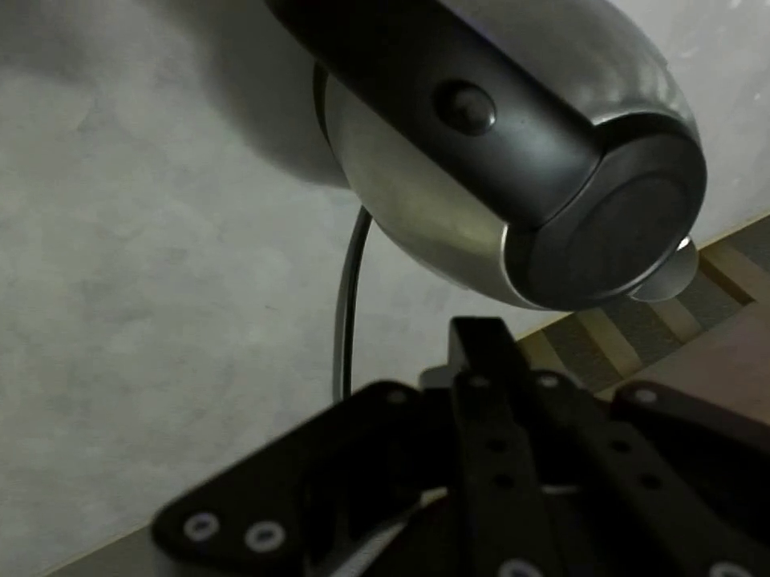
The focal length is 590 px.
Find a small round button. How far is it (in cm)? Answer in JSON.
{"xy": [466, 109], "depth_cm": 17.6}
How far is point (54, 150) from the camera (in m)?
0.37
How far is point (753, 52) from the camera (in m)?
0.44
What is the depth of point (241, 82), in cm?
37.4
